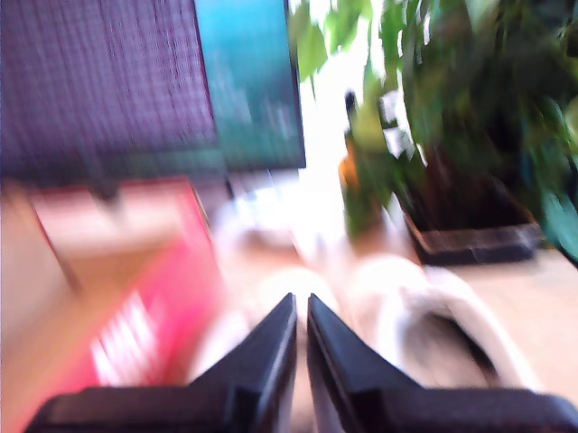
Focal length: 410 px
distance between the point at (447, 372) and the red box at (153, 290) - 250 millimetres
